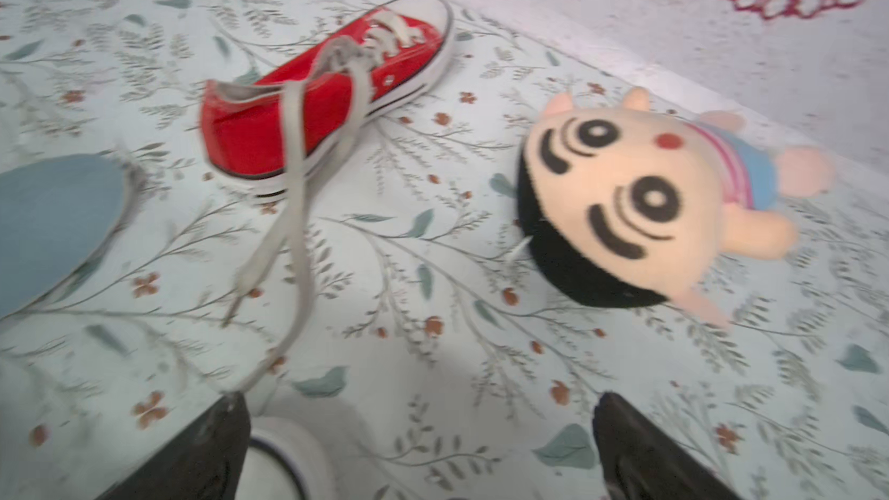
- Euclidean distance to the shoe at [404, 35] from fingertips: 26cm.
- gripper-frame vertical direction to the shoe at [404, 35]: Up.
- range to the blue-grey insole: 20cm.
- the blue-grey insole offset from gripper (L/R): Left 23cm.
